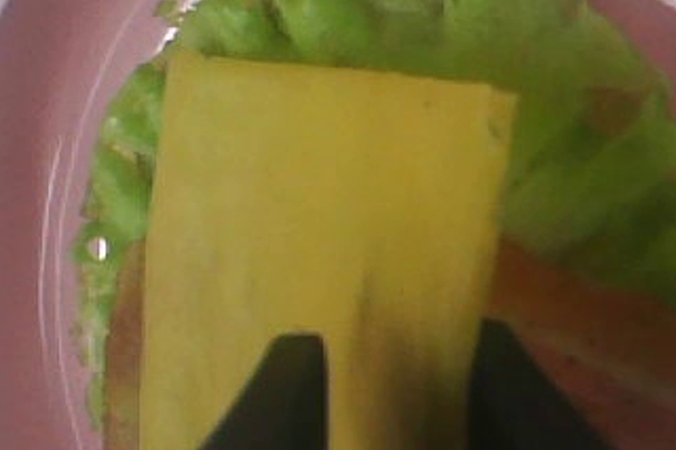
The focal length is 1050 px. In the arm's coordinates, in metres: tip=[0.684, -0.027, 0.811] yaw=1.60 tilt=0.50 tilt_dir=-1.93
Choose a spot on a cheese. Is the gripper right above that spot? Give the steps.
Cheese: pixel (309, 212)
Where the gripper would land: (372, 402)
Gap right in the picture ≈ -0.014 m
Gap up in the picture ≈ 0.017 m
Picture right, in the arm's axes = (cos(yaw), sin(yaw)) = (cos(1.60), sin(1.60)) = (-0.029, 1.000)
Picture up, in the arm's axes = (-sin(yaw), cos(yaw)) = (-1.000, -0.029)
Move = gap right · picture right + gap up · picture up = -0.014 · (-0.029, 1.000) + 0.017 · (-1.000, -0.029) = (-0.017, -0.014) m
Goal = tip + move = (0.684, -0.027) + (-0.017, -0.014) = (0.667, -0.041) m
Length of the move = √((-0.017)² + (-0.014)²) = 0.022 m
Lined up (within 0.02 m)? 0.022 ≥ 0.02, so no
